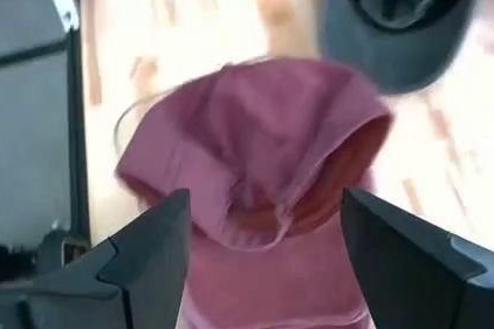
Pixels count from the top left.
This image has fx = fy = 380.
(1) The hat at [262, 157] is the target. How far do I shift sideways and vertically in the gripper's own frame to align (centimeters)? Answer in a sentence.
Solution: To line the gripper up with the hat at [262, 157] in its own frame, it should move 1.0 centimeters right and 5.8 centimeters down.
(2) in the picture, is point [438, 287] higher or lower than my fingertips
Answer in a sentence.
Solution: In the picture, point [438, 287] appears lower than the fingertips.
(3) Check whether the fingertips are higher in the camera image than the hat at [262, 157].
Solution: No.
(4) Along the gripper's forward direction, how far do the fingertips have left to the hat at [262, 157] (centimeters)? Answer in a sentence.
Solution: Projected onto the approach axis, the distance from the fingertips to the hat at [262, 157] comes to 17.9 centimeters.
